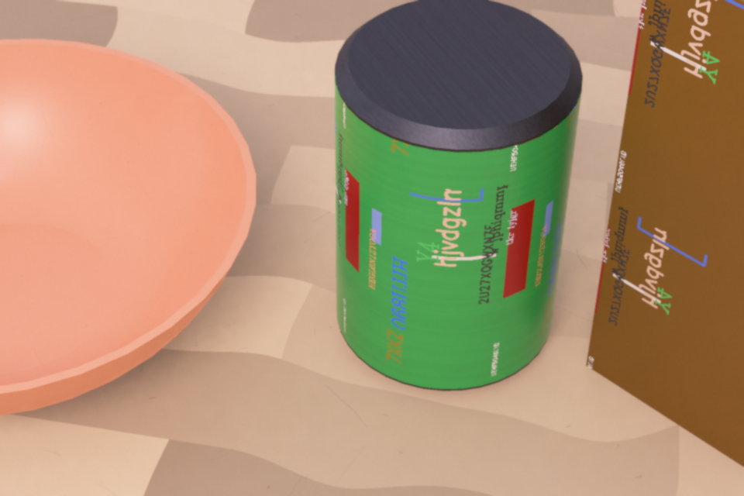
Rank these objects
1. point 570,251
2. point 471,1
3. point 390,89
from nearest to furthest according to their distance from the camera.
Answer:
point 390,89, point 471,1, point 570,251

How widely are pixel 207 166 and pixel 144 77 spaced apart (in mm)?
45

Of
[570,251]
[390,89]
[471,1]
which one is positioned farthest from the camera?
[570,251]

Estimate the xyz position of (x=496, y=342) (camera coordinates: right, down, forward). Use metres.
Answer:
(0.040, 0.030, 0.495)

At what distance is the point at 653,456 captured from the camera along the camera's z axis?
493mm

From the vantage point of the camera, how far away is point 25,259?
1.803 ft

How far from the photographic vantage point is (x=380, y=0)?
26.62 inches

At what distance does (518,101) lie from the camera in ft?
1.464

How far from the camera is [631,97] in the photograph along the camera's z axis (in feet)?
1.447

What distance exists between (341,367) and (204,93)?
0.110 metres

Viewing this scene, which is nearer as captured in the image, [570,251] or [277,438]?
[277,438]

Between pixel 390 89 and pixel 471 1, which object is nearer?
pixel 390 89

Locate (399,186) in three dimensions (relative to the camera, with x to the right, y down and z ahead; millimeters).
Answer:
(8, -18, 452)

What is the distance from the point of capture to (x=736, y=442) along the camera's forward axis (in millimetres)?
485

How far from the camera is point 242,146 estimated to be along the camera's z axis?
0.525 metres

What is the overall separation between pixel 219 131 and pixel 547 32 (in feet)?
0.419

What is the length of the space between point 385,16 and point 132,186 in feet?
0.442

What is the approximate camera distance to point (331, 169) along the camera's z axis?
59.3cm

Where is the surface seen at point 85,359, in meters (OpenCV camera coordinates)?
(-0.095, 0.037, 0.513)

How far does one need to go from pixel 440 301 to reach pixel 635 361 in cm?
7.0

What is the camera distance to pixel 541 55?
1.517 feet

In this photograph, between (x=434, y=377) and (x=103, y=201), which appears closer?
(x=434, y=377)

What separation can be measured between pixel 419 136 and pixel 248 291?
0.425ft
